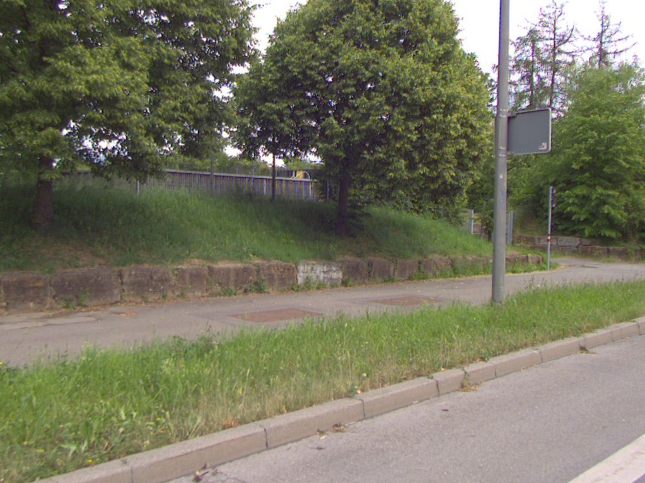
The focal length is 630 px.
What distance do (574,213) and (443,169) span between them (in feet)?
53.4

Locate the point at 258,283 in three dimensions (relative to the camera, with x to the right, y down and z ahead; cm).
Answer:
(-151, 94, 1444)

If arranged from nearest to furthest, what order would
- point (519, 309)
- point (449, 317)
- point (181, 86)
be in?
point (449, 317) → point (519, 309) → point (181, 86)

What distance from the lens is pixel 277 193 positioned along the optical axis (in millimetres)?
20652

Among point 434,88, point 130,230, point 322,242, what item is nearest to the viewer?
point 130,230

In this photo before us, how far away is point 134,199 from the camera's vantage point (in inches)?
605

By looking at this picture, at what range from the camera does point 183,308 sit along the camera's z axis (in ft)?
37.1

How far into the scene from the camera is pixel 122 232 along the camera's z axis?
13916 mm

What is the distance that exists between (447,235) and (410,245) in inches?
105

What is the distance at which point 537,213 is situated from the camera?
3333cm

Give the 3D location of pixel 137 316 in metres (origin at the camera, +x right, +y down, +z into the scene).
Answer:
(-3.14, 1.23, 10.40)

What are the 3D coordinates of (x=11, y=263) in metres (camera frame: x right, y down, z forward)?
(-5.69, 0.40, 10.98)

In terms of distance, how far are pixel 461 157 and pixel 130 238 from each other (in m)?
9.00

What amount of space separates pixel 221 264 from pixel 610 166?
2110cm

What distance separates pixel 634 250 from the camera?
29.1m

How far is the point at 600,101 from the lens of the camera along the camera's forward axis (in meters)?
30.4

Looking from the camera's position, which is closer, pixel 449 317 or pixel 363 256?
pixel 449 317

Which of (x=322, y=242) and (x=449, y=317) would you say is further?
(x=322, y=242)

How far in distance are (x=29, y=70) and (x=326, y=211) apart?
11542mm

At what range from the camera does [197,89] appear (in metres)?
11.2

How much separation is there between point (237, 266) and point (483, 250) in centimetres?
1077

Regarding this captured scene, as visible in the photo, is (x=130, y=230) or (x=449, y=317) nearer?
(x=449, y=317)

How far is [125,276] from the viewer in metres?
12.1
